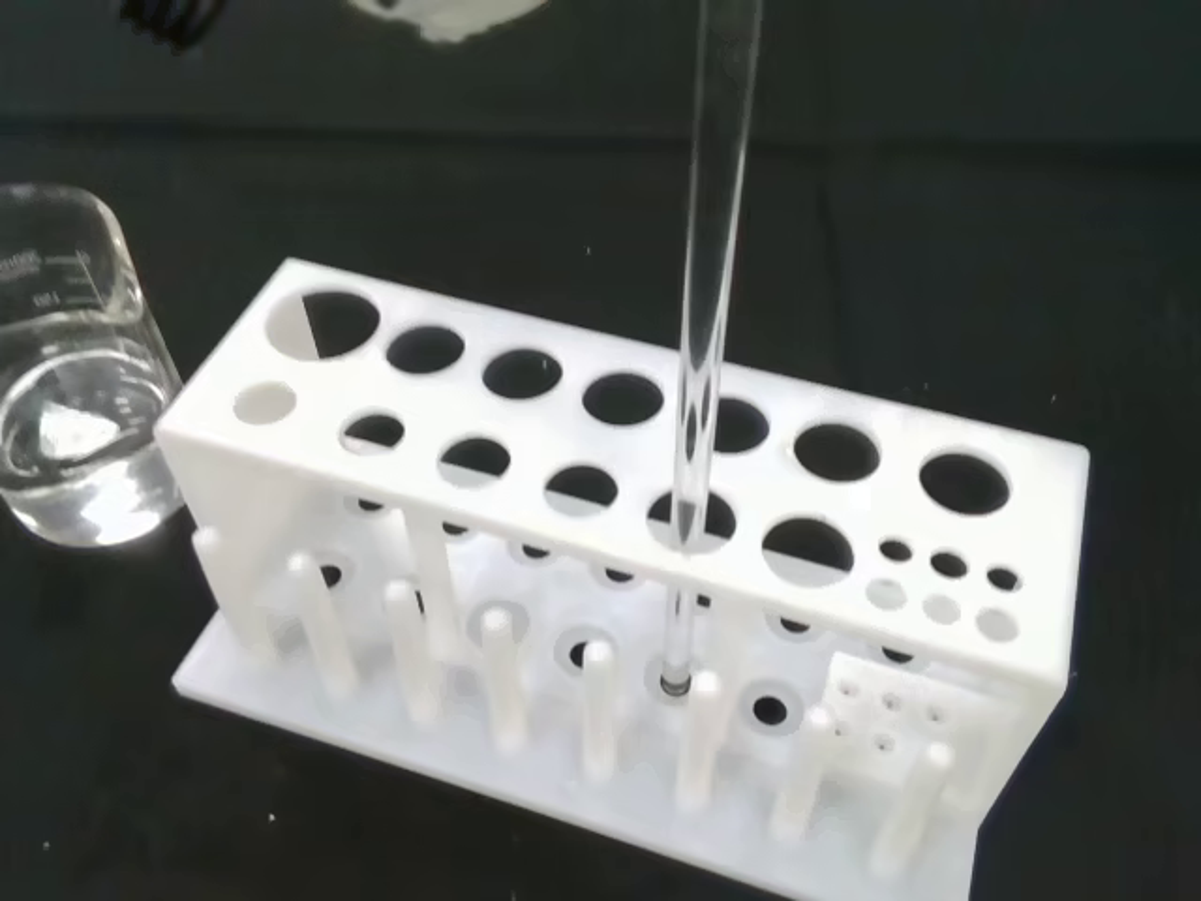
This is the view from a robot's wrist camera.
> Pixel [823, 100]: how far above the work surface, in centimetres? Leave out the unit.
0.0
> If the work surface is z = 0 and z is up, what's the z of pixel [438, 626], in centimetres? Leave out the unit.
2.9
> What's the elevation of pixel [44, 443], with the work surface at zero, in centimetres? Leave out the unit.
4.9
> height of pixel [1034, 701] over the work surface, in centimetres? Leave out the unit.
7.8
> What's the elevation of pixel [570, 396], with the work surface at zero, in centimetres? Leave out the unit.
8.7
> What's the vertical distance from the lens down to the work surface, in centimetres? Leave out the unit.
30.8
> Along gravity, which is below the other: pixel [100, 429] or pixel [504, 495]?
pixel [100, 429]
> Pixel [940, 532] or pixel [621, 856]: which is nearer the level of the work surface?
pixel [621, 856]
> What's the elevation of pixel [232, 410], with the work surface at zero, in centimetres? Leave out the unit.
8.6
